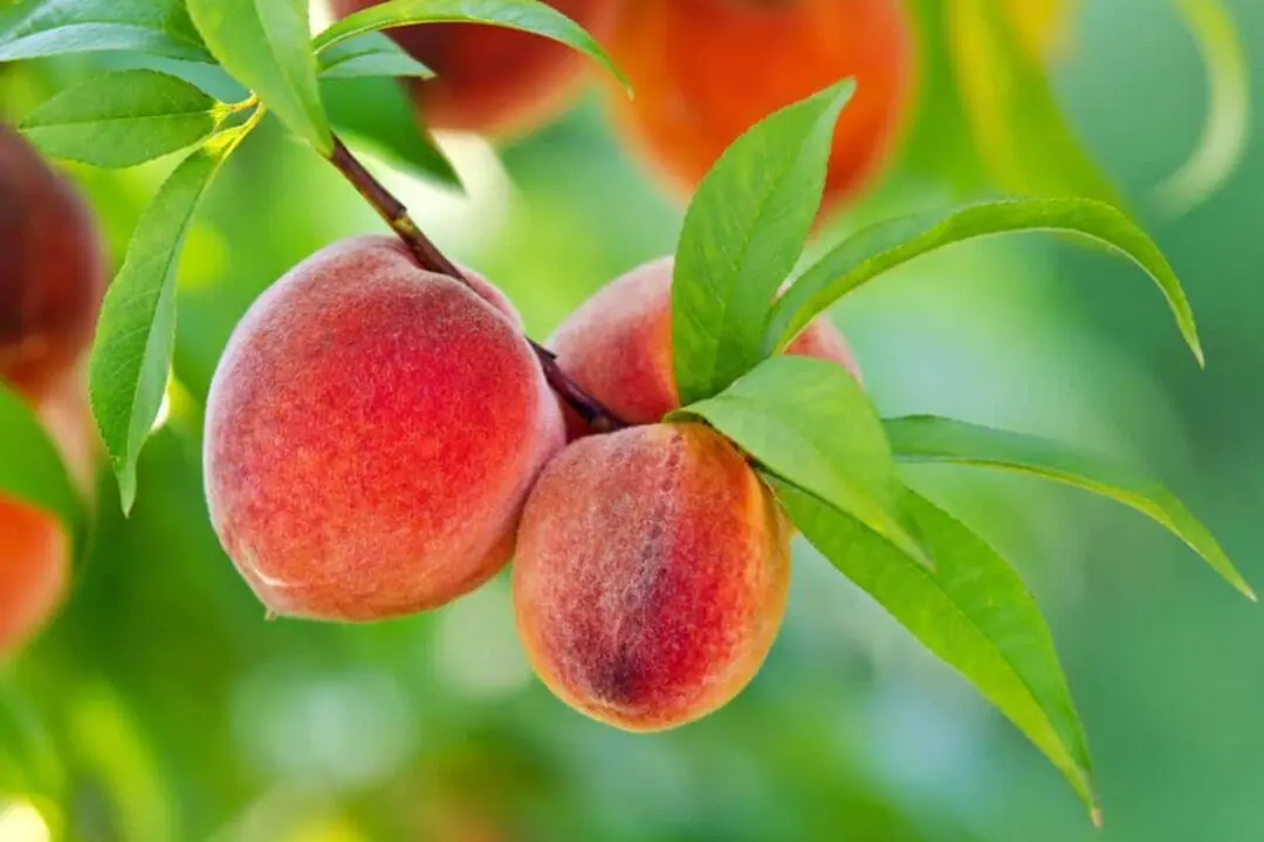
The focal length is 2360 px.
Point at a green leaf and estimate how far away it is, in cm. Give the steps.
Position in the image: (959, 228)
Edges: (773, 308), (1148, 237)
Span in pixels = √((1148 - 773)² + (308 - 237)²) = 382 px
True span ≈ 7.1 cm
Depth = focal length · true span / span in pixels = 2360 · 7.1 / 382 = 43.9 cm
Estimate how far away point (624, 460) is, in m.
0.451
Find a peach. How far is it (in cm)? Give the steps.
Position in the image: (375, 435)
Edges: (329, 617), (412, 257)
Span in pixels = √((412 - 329)² + (617 - 257)²) = 369 px
True span ≈ 7.1 cm
Depth = focal length · true span / span in pixels = 2360 · 7.1 / 369 = 45.4 cm
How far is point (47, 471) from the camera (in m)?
0.548
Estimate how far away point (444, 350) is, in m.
0.452
